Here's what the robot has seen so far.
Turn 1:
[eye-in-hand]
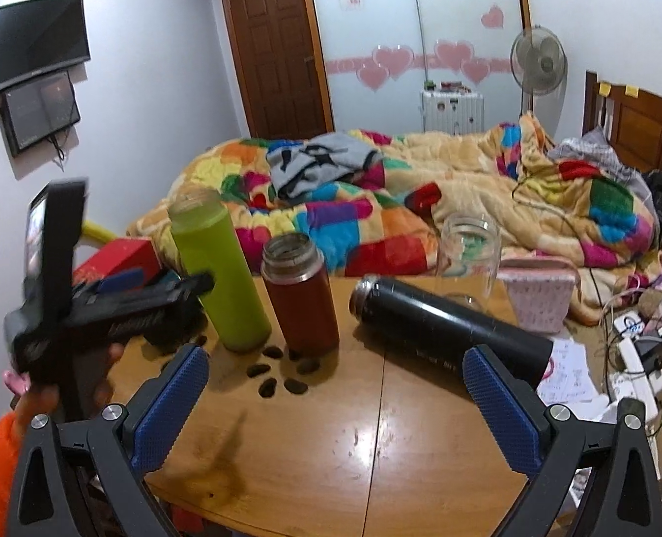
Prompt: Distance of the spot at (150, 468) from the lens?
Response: 0.063 m, roughly.

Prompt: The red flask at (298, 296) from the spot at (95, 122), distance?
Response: Around 1.660 m, point to point.

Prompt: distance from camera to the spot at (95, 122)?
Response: I'd estimate 1.094 m.

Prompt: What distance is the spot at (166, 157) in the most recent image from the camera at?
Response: Depth: 1.731 m.

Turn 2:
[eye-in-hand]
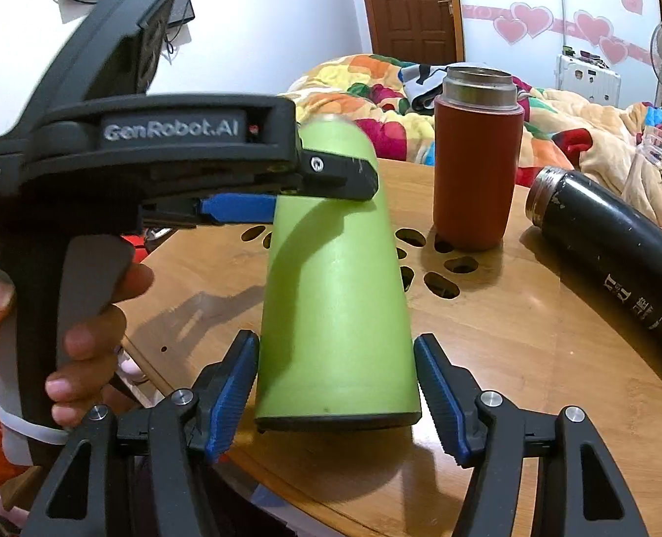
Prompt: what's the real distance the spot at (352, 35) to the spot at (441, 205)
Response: They're about 2.800 m apart.

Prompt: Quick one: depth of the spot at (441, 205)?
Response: About 0.209 m from the camera.

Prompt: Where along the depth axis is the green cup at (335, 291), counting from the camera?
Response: Roughly 0.109 m.

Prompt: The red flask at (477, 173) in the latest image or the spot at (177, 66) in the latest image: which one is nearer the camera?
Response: The closer one is the red flask at (477, 173) in the latest image.

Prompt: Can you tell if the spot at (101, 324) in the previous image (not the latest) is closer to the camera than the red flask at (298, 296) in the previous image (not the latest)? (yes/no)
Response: yes

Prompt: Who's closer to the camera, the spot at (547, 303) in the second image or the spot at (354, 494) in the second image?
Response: Closer: the spot at (354, 494) in the second image

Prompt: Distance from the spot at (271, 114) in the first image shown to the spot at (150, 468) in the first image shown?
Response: They're about 3.064 m apart.

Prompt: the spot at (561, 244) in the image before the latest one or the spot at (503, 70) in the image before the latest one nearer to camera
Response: The closer one is the spot at (561, 244) in the image before the latest one.

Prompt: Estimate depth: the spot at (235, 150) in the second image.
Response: About 0.068 m from the camera.

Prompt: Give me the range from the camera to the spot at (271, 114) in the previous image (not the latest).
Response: The spot at (271, 114) in the previous image (not the latest) sits about 2.650 m away.

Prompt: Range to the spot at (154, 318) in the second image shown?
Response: The camera is 0.214 m from the spot at (154, 318) in the second image shown.

